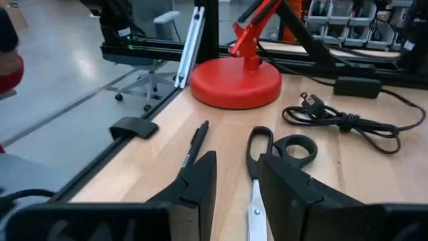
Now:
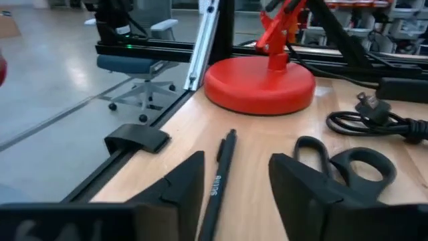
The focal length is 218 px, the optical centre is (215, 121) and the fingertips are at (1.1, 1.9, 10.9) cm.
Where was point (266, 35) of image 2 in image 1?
[239, 43]
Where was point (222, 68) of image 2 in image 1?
[205, 69]
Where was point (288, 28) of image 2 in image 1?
[258, 36]
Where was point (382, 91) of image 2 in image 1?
[337, 88]
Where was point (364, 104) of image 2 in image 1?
[306, 101]
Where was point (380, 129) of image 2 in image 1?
[320, 120]
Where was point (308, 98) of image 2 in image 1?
[274, 95]
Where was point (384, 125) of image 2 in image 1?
[322, 117]
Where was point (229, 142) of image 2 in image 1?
[202, 131]
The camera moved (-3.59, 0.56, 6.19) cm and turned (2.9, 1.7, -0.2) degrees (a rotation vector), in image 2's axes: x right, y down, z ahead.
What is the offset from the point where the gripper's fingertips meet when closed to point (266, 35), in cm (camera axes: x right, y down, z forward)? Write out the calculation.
Match in image 1: (239, 43)
Lens distortion: small
Corrected for the turn = (239, 43) rotated by (-2.9, -1.7, 0.2) degrees = (232, 56)
Disparity in x = 232 − 266 = -34 px
Pixels from centre = 232 − 215 = 17 px
Depth = (focal length × move right − pixels from centre × move ahead) / disparity = (218 × (-3.59) − 17 × 6.19) / (-34) = (-782.62 − 105.23) / (-34) = -887.85 / (-34) = 26.1 cm
Right of the camera = (x − centre x) × depth / focal length = (266 − 215) × 26.1 / 218 = 6.1 cm
Down from the camera = (y − centre y) × depth / focal length = (35 − 121) × 26.1 / 218 = -10.3 cm
Offset = (right, down, depth) − fingertips = (6.1, -10.3, 26.1) − (1.1, 1.9, 10.9) = (5.0, -12.2, 15.2) cm
Would the fingertips close on that exact spot? no
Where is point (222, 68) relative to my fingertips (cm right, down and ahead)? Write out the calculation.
Match in image 1: (205, 69)
Lens distortion: small
Corrected for the turn = (205, 69) rotated by (-2.9, -1.7, 0.2) degrees = (199, 80)
Disparity in x = 199 − 222 = -23 px
Pixels from centre = 199 − 215 = -16 px
Depth = (focal length × move right − pixels from centre × move ahead) / disparity = (218 × (-3.59) − (-16) × 6.19) / (-23) = (-782.62 − (-99.04)) / (-23) = -683.58 / (-23) = 29.7 cm
Right of the camera = (x − centre x) × depth / focal length = (222 − 215) × 29.7 / 218 = 1.0 cm
Down from the camera = (y − centre y) × depth / focal length = (68 − 121) × 29.7 / 218 = -7.2 cm
Offset = (right, down, depth) − fingertips = (1.0, -7.2, 29.7) − (1.1, 1.9, 10.9) = (-0.1, -9.1, 18.8) cm
Would the fingertips close on that exact spot? no
